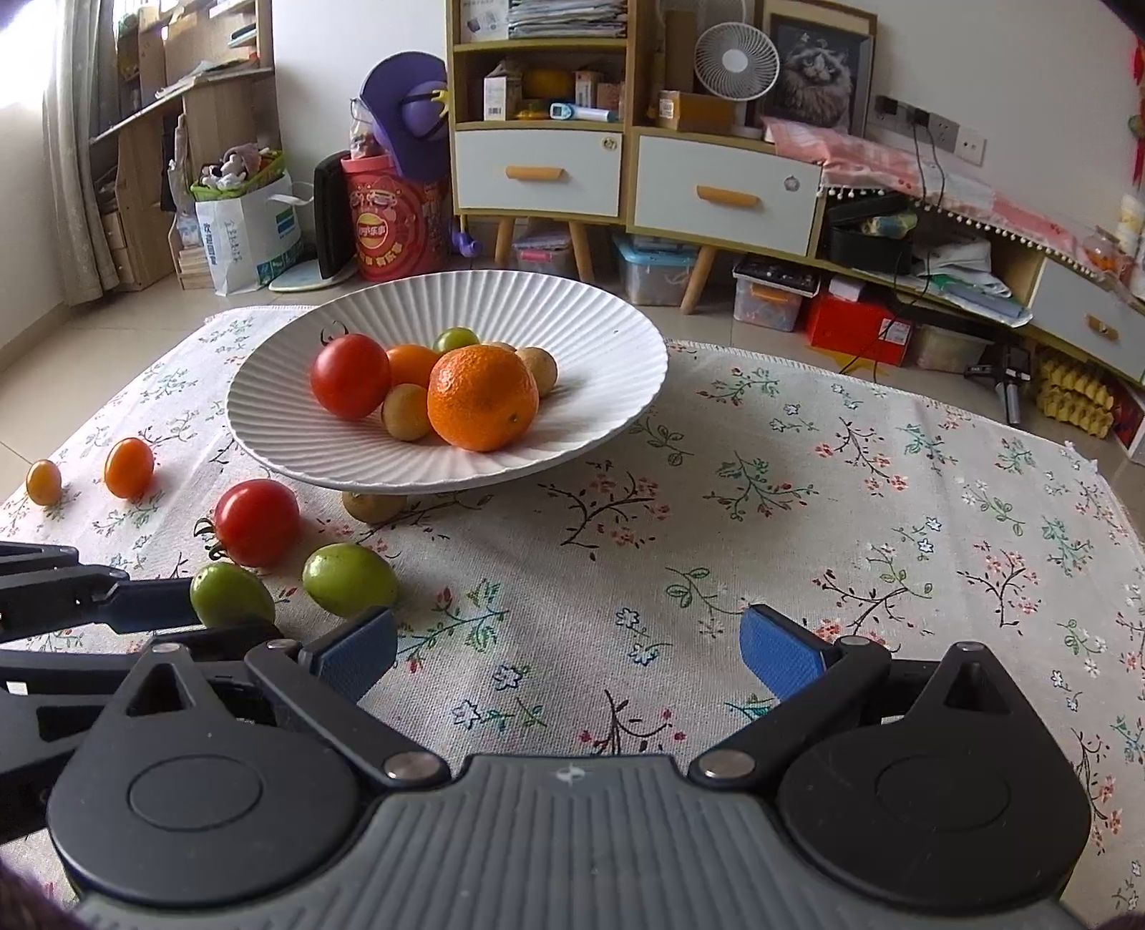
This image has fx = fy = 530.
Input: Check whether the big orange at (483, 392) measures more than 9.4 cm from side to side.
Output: No
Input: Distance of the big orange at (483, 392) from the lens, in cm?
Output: 18.0
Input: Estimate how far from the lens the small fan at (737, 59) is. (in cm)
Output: 74.5
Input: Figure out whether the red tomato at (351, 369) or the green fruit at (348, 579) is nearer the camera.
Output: green fruit
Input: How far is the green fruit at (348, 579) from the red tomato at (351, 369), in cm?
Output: 9.6
